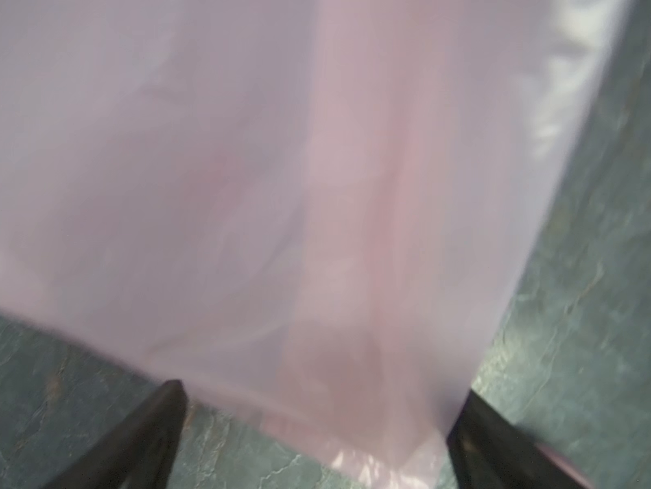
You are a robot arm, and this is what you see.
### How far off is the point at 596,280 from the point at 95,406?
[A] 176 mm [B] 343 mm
[B]

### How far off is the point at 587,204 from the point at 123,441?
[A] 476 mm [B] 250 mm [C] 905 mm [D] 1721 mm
[B]

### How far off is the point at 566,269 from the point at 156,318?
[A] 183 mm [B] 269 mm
[B]

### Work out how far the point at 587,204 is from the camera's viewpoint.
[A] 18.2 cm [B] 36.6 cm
[A]

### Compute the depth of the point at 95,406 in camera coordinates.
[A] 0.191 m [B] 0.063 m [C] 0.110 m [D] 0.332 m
[A]

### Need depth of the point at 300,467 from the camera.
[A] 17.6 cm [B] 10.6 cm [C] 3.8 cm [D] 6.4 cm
[A]

